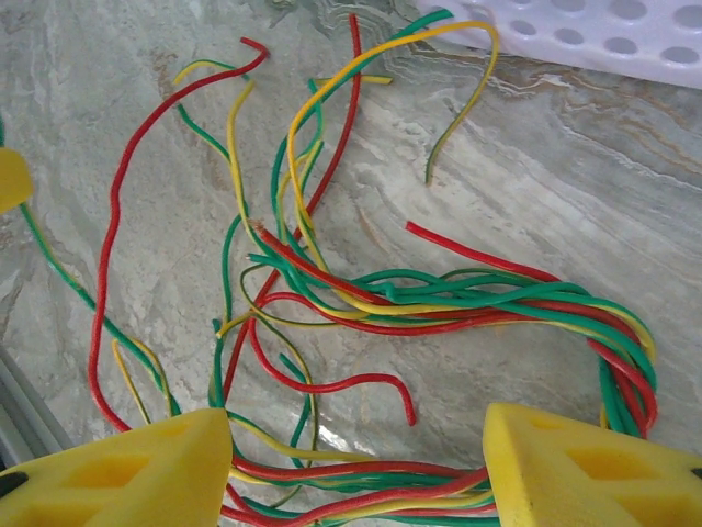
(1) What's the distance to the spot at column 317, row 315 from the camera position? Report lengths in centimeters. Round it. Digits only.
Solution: 18
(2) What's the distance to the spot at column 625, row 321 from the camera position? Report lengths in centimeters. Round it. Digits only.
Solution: 12
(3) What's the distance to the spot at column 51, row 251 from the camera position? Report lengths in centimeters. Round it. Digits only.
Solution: 28
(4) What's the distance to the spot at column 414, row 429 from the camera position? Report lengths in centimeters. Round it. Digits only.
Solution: 15
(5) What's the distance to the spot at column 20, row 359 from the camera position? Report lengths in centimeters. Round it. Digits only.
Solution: 27
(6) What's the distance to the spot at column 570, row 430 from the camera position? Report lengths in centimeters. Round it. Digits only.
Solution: 8
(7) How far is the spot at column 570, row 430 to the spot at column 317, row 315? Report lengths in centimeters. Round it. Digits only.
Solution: 12
